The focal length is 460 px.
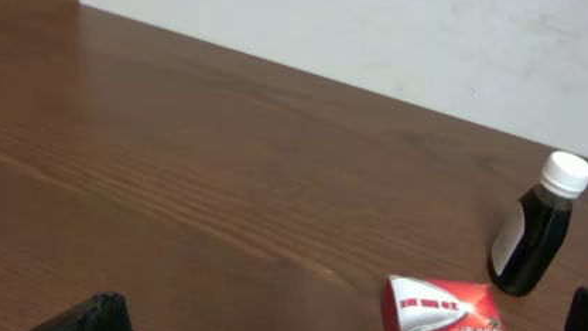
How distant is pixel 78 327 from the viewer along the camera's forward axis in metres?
0.088

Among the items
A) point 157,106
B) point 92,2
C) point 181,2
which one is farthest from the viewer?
point 92,2

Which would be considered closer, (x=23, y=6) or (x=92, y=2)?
(x=23, y=6)

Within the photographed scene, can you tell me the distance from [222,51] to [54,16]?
0.237 metres

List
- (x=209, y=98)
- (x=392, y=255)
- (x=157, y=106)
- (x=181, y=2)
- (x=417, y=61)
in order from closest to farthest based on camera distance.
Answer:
(x=392, y=255) < (x=157, y=106) < (x=209, y=98) < (x=417, y=61) < (x=181, y=2)

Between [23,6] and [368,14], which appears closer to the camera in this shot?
[368,14]

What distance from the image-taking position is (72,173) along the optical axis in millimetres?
388

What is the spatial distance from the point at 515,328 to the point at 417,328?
0.342ft

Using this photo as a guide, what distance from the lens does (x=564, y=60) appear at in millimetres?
503

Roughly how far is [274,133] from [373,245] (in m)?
0.175

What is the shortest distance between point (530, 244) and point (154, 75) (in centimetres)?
44.1

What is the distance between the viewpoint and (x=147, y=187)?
1.268 ft

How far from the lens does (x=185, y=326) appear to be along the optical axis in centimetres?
28.6

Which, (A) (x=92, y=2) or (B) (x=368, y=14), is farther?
(A) (x=92, y=2)

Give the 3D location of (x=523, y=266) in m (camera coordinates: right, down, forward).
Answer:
(0.170, 0.075, 0.327)

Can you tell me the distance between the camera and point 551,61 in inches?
20.02

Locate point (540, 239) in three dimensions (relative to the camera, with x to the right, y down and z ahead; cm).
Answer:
(17.7, 5.3, 31.4)

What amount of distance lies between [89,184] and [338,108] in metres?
0.292

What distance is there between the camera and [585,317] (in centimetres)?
7.9

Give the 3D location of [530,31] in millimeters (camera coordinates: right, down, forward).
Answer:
(274, -155, 502)

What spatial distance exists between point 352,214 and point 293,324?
12.5 cm

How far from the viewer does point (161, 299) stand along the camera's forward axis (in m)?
0.300

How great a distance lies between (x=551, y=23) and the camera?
490 mm
